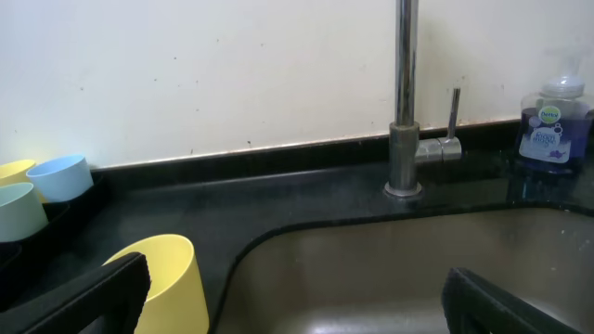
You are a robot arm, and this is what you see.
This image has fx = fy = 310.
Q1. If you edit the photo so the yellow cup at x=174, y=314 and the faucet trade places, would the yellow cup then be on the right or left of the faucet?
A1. right

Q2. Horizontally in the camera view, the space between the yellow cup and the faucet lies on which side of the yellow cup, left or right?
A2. right

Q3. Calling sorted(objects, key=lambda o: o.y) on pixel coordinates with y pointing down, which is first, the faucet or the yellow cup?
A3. the faucet

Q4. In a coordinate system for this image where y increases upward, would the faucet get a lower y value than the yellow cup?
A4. no

